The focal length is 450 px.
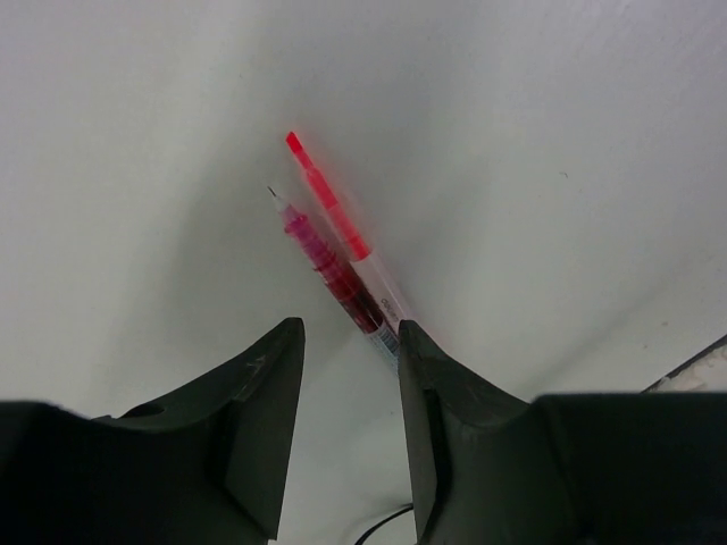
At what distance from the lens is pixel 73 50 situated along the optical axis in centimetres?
11.5

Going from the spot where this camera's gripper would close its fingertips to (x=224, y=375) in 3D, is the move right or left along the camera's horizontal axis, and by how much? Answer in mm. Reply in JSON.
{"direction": "left", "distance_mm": 24}

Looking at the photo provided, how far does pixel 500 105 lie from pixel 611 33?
0.102 ft

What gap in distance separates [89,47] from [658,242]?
7.15 inches

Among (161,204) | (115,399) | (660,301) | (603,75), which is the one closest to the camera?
(603,75)

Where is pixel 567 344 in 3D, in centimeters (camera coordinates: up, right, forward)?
(-2.7, 8.1, 17.9)

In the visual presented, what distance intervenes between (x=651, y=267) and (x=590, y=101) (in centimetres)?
6.8

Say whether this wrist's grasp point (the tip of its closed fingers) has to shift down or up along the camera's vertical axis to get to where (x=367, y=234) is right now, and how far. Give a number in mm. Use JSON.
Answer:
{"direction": "up", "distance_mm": 31}

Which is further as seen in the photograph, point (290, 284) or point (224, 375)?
point (290, 284)

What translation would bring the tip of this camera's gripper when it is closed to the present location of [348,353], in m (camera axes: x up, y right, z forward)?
(-0.015, -0.002, 0.033)

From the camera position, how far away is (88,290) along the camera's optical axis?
6.47 inches

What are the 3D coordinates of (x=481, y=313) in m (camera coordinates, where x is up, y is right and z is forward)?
(-0.014, 0.044, 0.169)

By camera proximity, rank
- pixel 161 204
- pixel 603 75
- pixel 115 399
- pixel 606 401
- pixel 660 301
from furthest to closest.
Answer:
pixel 115 399, pixel 660 301, pixel 161 204, pixel 603 75, pixel 606 401

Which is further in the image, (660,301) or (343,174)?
(660,301)

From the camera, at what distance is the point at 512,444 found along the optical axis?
4.4cm

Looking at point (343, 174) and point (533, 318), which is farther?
point (533, 318)

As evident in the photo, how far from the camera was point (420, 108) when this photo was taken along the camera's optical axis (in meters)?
0.12

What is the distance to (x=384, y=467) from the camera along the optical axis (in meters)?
0.23

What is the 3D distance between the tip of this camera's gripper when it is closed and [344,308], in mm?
13

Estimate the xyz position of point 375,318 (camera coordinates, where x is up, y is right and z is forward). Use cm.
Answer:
(-1.5, 0.3, 16.3)

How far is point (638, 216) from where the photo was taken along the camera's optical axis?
143mm

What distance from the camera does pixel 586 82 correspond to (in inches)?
4.68

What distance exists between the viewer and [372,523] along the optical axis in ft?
0.90

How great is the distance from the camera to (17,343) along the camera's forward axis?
0.18 m

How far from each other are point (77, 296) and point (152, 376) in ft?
0.15

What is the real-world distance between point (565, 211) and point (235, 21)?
0.11 metres

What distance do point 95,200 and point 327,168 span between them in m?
0.08
